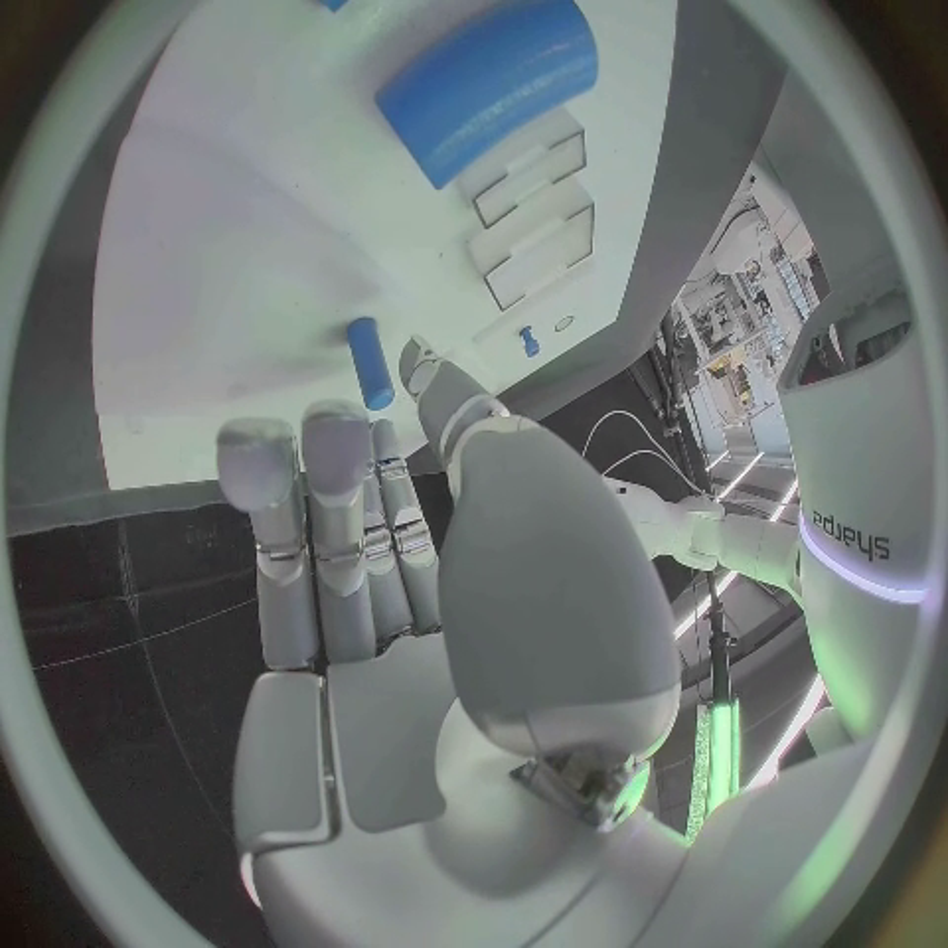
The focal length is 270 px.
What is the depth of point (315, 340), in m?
0.130
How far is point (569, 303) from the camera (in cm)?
21.2
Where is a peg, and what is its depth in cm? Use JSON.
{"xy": [372, 360], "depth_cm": 12.2}
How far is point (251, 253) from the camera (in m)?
0.071
